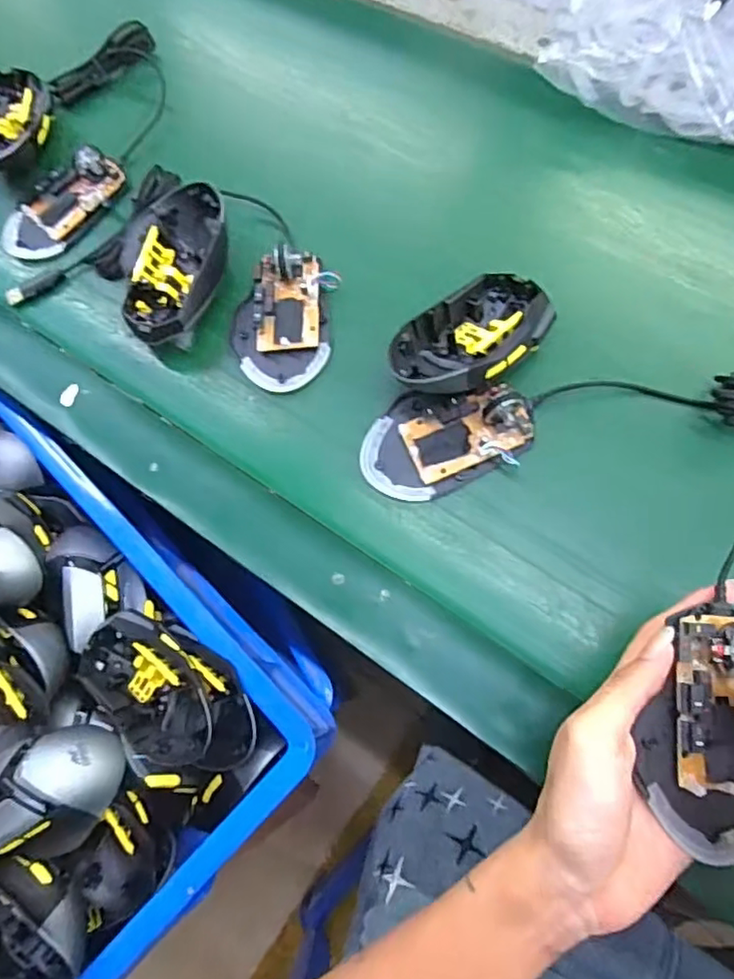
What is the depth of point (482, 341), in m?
0.376
